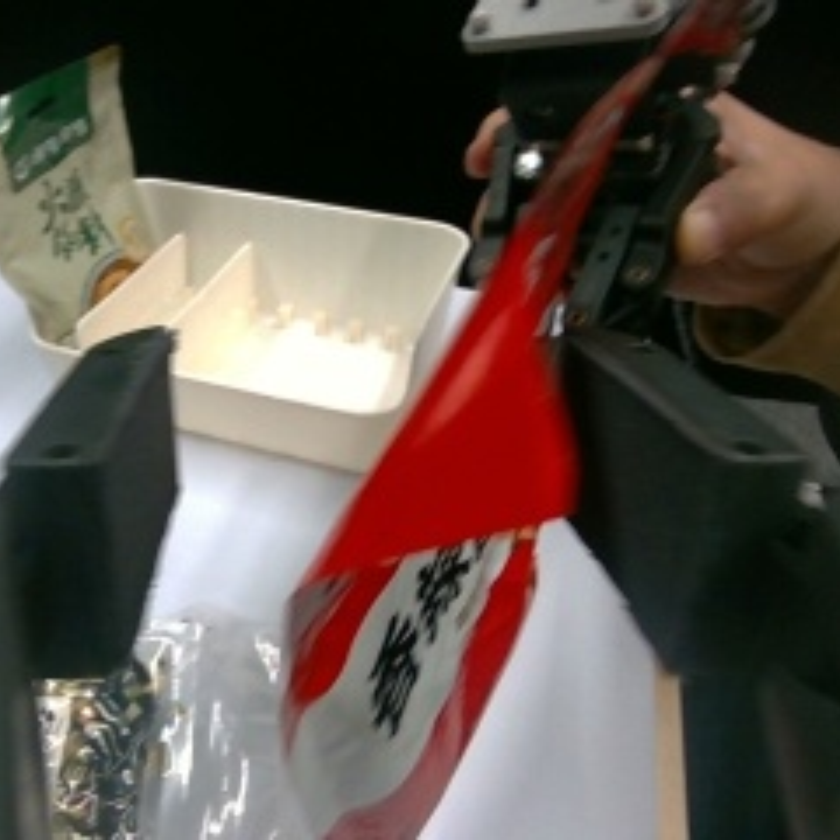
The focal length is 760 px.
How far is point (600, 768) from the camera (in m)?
0.297
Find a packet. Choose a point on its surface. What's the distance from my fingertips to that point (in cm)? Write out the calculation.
Where the fingertips would meet: at (351, 387), depth ≈ 10.8 cm
Packet: at (33, 159), depth ≈ 40.1 cm
Forward = object depth − fingertip depth = 40.1 − 10.8 = 29.3 cm
Right of the fingertips ≈ -15.6 cm
Down from the fingertips ≈ -13.4 cm
Straight-line distance = √(forward² + right² + down²) = √(29.3² + (-15.6)² + (-13.4)²) = 35.8 cm
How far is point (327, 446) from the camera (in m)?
0.406
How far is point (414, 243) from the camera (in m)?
0.465
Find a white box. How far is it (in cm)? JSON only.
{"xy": [295, 288], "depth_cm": 50.8}
